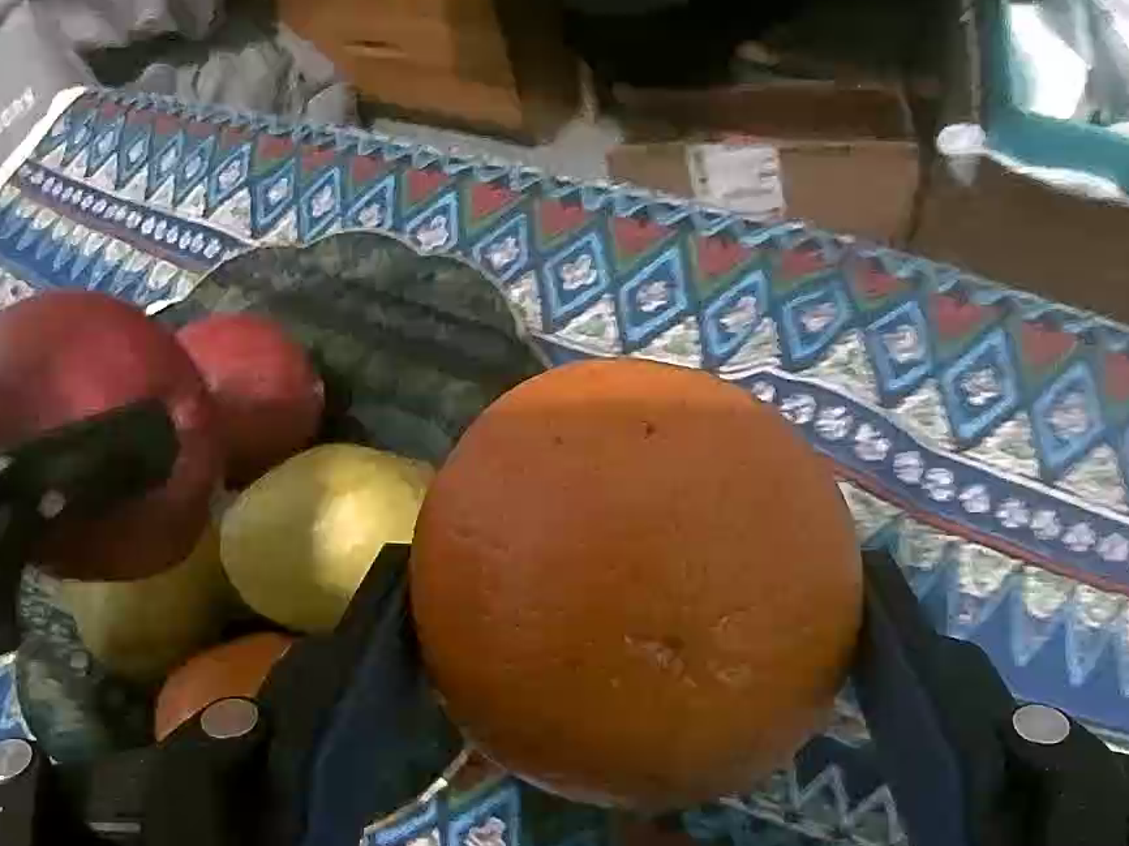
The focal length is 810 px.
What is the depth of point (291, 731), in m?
0.070
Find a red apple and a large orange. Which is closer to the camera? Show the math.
Red apple: at (63, 357), depth ≈ 14.4 cm
Large orange: at (635, 575), depth ≈ 8.7 cm
Comparison: 8.7 < 14.4
Closer: large orange
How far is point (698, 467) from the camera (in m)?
0.093
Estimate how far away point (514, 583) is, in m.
0.089
